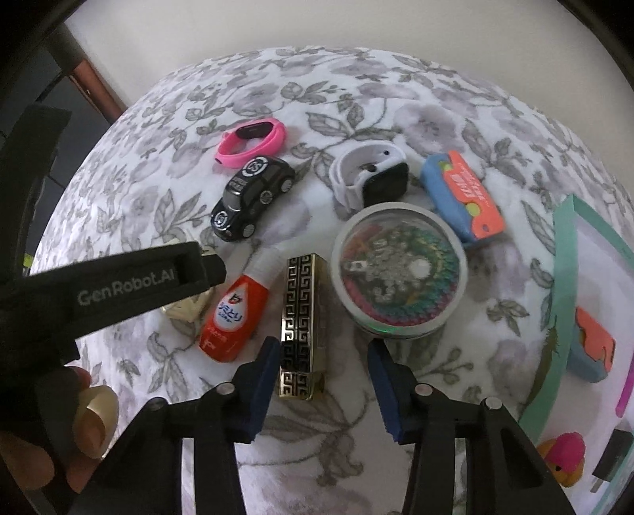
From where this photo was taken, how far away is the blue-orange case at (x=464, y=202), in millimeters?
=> 129 mm or so.
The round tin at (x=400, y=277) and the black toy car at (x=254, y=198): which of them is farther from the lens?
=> Looks like the black toy car.
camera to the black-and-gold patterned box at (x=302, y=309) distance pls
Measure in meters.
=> 0.128 m from the camera.
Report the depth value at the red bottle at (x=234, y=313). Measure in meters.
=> That's 0.130 m.
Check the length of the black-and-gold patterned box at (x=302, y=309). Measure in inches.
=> Around 3.1 in long.
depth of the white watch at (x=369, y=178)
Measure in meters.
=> About 0.130 m from the camera.
